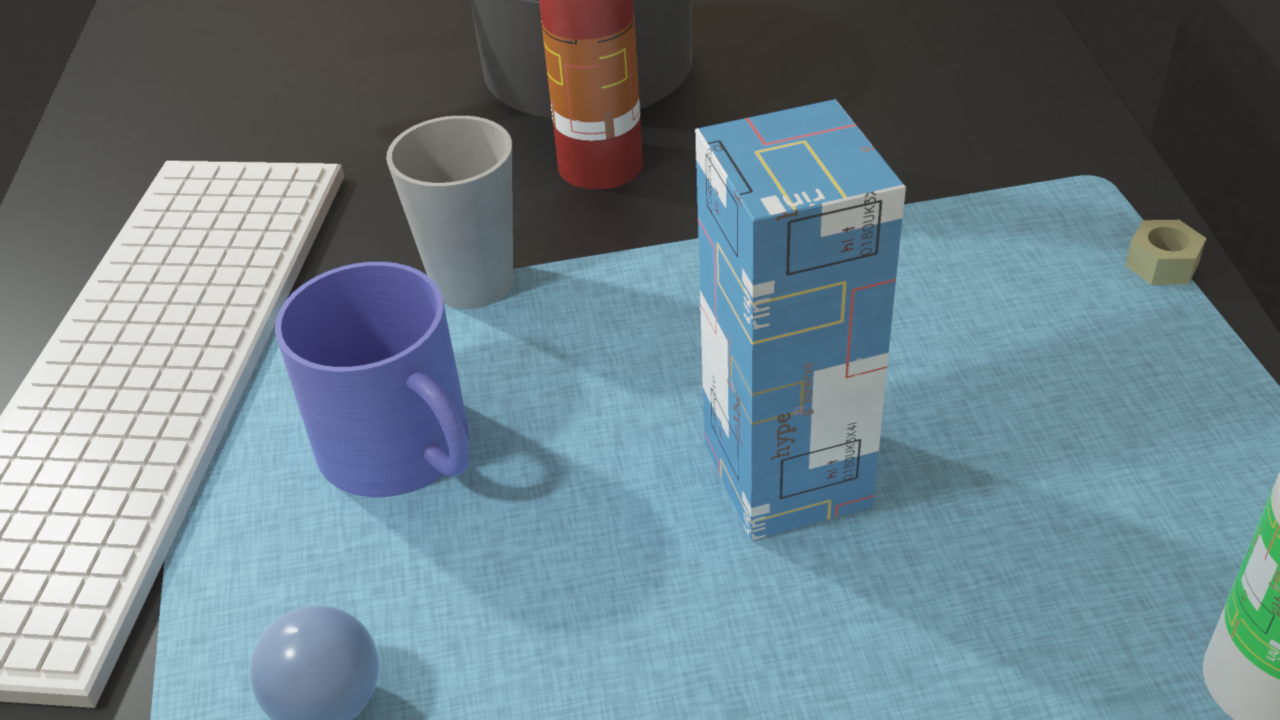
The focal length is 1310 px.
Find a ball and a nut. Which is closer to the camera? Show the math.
Ball: at (314, 665), depth ≈ 56.7 cm
Nut: at (1165, 252), depth ≈ 79.1 cm
Compare the depths: 56.7 < 79.1
Answer: ball
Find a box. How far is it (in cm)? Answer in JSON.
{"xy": [795, 311], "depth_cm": 57.4}
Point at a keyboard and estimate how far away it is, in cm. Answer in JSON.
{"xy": [138, 410], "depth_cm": 74.6}
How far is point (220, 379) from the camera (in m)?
0.764
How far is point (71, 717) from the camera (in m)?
0.617
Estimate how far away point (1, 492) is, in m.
0.703
